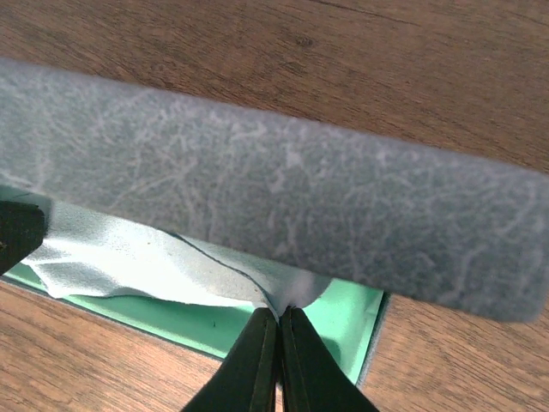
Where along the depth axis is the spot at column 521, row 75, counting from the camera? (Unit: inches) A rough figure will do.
4
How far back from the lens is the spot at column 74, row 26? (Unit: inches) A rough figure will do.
5
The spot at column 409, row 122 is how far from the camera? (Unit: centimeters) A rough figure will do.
11
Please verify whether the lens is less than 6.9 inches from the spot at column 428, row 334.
yes
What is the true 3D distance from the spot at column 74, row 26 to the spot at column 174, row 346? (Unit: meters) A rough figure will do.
0.14
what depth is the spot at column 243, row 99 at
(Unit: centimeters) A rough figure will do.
12
